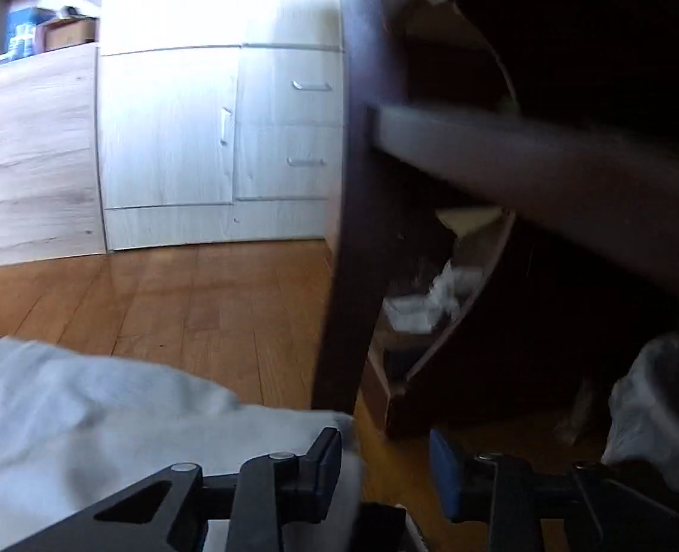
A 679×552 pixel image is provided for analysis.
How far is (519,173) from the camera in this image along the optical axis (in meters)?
0.168

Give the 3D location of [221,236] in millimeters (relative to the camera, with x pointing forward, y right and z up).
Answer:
(1293, -346, 120)

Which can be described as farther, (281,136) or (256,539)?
(281,136)

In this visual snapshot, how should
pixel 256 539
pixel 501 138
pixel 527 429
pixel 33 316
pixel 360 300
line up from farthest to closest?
pixel 33 316 → pixel 527 429 → pixel 360 300 → pixel 501 138 → pixel 256 539

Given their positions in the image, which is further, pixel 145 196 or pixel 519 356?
pixel 145 196

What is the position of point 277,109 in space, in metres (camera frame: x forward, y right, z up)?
(1.172, -0.174, 0.461)

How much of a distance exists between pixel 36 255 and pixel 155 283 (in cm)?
50.5

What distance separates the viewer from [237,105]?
1.146 metres

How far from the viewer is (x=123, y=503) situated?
7.0 centimetres

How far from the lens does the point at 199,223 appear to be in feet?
4.139

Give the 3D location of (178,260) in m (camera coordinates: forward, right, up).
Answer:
(1.185, -0.444, 0.051)

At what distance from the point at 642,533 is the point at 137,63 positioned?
4.313 feet

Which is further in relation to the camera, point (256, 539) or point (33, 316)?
point (33, 316)

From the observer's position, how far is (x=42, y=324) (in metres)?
0.865

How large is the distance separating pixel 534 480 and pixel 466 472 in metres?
0.016

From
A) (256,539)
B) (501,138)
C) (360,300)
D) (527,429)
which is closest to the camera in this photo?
(256,539)

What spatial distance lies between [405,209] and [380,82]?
11.0 centimetres

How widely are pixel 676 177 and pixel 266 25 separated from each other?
119.8cm

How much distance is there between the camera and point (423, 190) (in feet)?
1.210

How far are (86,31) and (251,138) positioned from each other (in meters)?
0.656

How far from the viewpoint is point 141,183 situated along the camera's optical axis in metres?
1.177

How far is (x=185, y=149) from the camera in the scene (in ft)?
3.833

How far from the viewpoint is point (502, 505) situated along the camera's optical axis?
2.66 inches
